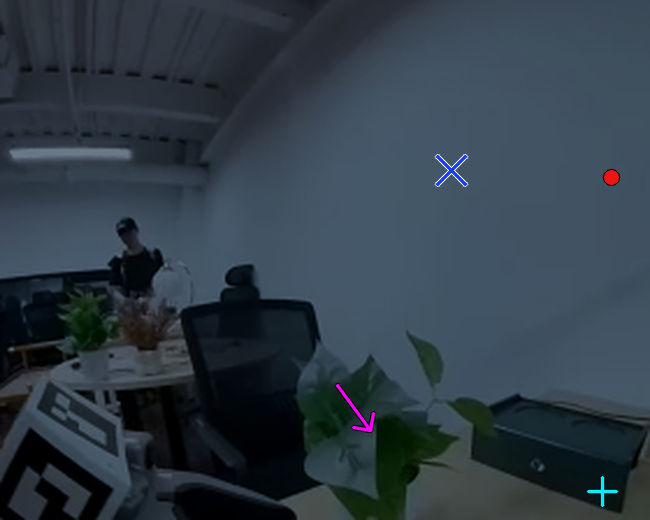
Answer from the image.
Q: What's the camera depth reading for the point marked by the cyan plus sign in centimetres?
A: Along the camera's viewing axis, the point marked by the cyan plus sign is 25.6cm out.
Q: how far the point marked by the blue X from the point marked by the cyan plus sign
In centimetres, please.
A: Going straight from the point marked by the blue X to the point marked by the cyan plus sign covers 109.1cm.
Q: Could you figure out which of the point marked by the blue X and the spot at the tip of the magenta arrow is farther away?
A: Looking at the point marked by the blue X and the spot at the tip of the magenta arrow, the one further back is the point marked by the blue X.
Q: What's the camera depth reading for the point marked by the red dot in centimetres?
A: The point marked by the red dot is at a depth of 70.3cm.
